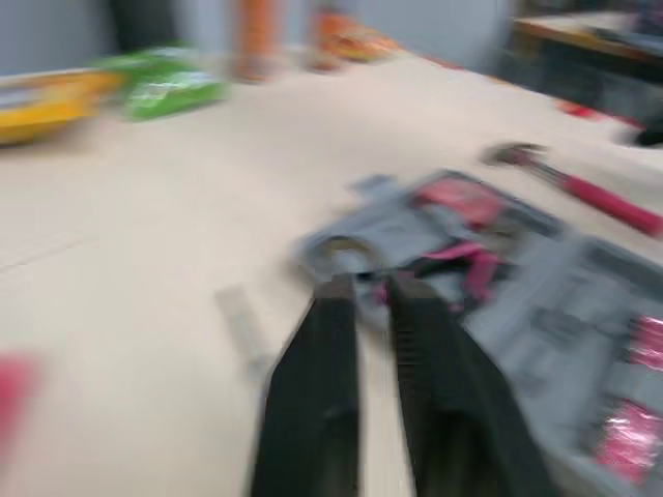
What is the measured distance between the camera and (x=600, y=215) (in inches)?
14.98

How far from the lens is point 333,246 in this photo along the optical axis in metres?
0.280

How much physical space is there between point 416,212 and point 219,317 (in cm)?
17.6

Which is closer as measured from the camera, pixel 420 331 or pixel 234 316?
pixel 420 331

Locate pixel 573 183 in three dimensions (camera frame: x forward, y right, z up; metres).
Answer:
(0.410, 0.244, 0.064)

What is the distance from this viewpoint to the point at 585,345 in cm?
23.5

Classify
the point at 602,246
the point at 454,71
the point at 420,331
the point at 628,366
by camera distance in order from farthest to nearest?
the point at 454,71
the point at 602,246
the point at 628,366
the point at 420,331

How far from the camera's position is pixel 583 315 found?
0.255 meters

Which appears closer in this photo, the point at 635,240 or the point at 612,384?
the point at 612,384

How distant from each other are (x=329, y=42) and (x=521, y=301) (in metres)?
0.543

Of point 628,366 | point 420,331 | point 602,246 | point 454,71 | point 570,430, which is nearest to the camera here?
point 420,331

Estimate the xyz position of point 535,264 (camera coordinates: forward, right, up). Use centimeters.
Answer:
(28.5, 14.2, -1.2)

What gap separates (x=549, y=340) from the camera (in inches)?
9.29

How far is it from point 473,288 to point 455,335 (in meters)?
0.196

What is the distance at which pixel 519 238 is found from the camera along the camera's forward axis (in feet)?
1.023

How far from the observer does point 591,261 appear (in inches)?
11.83

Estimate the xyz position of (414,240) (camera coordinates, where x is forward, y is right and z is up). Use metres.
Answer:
(0.298, 0.060, 0.005)

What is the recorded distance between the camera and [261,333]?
0.229 metres

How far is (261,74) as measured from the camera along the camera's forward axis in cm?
57.7

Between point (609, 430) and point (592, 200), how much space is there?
272mm

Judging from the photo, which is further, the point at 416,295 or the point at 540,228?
the point at 540,228

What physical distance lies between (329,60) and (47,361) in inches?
23.12

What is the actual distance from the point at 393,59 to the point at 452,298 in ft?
2.153
